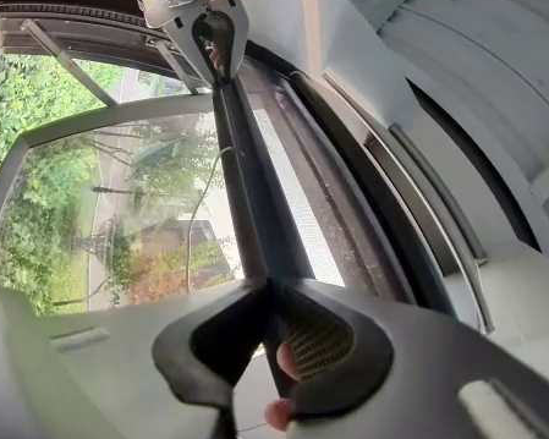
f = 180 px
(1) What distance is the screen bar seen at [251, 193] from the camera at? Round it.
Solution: Close to 5 inches.
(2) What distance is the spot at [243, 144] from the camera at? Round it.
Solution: Close to 5 inches.
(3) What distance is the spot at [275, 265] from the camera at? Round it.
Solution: Close to 5 inches.
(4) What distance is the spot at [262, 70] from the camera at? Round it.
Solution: Close to 14 inches.
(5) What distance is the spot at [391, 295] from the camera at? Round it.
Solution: Close to 10 inches.
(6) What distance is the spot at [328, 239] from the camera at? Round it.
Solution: Close to 12 inches.
